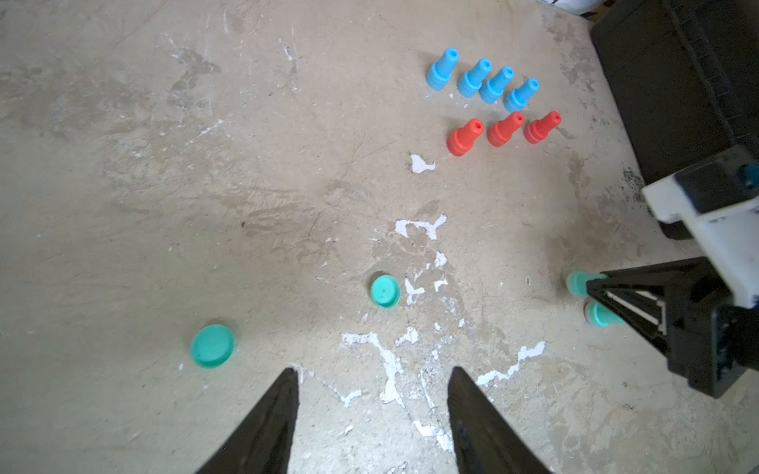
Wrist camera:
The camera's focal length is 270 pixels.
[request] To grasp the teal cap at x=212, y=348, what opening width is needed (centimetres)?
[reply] I'd put it at 2.6 centimetres.
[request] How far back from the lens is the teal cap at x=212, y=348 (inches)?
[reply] Around 7.1 inches.
